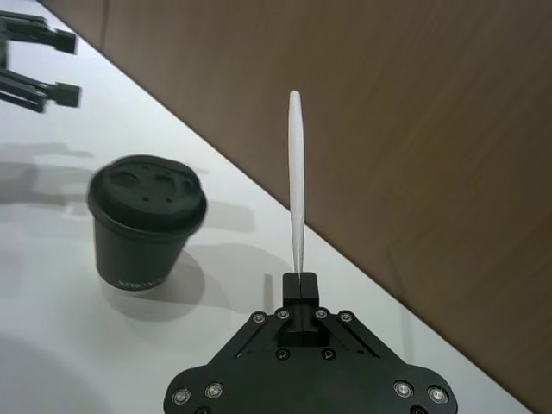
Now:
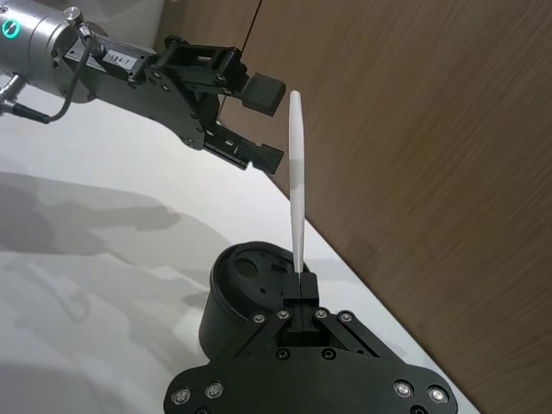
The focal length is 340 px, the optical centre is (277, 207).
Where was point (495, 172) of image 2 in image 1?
[354, 45]
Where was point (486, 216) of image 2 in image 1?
[352, 92]
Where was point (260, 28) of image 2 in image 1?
out of view
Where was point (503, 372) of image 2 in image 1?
[383, 232]
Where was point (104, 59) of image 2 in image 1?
out of view
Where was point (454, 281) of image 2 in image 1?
[335, 162]
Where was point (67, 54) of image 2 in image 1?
out of view
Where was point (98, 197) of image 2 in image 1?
out of view
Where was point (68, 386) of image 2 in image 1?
out of view
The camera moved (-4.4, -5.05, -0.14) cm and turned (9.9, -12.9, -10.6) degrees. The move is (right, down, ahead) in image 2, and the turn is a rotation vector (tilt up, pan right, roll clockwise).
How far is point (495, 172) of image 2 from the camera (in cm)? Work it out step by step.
Match in image 1: (354, 45)
Lens distortion: small
With the camera's turn undone = (354, 45) rotated by (-9.9, 12.9, 10.6) degrees = (457, 125)
Shift in y = 125 - 172 = -47 px
Pixels from centre = 125 - 207 = -82 px
Depth = (focal length * move down - pixels from centre * move ahead) / shift = (340 * (-5.05) - (-82) * (-0.14)) / (-47) = (-1717 - 11.48) / (-47) = -1728.48 / (-47) = 36.8 cm
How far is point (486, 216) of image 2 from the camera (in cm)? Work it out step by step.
Match in image 1: (352, 92)
Lens distortion: small
With the camera's turn undone = (352, 92) rotated by (-9.9, 12.9, 10.6) degrees = (449, 171)
Shift in y = 171 - 216 = -45 px
Pixels from centre = 171 - 207 = -36 px
Depth = (focal length * move down - pixels from centre * move ahead) / shift = (340 * (-5.05) - (-36) * (-0.14)) / (-45) = (-1717 - 5.04) / (-45) = -1722.04 / (-45) = 38.3 cm
